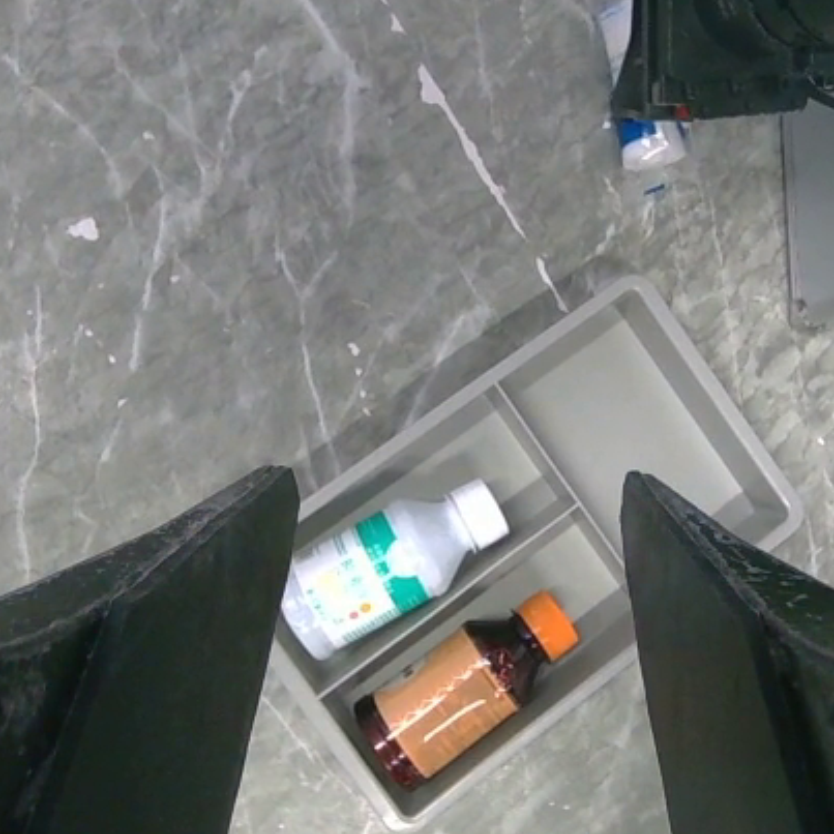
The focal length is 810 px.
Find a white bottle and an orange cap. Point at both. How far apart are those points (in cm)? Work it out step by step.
White bottle: pixel (392, 561), depth: about 33.9 cm
Orange cap: pixel (547, 621), depth: about 35.6 cm
Difference in the image plane: about 7.3 cm
Depth difference = 35.6 - 33.9 = 1.7 cm
Distance = sqrt(difference in the image plane^2 + depth difference^2) = sqrt(7.3^2 + 1.7^2) = 7.5 cm
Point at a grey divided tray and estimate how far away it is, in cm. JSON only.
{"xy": [607, 396], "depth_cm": 40.5}
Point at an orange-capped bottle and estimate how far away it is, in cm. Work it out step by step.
Pixel: (479, 675)
Edges: (375, 753), (566, 615)
Size in the image = sqrt((566 - 375)^2 + (753 - 615)^2) = 236 px
Actual size: about 9.9 cm
Depth = focal length * actual size / size in the image = 810 * 9.9 / 236 = 34.0 cm
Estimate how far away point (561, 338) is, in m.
0.399
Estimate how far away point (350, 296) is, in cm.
39.1
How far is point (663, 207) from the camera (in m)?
0.418
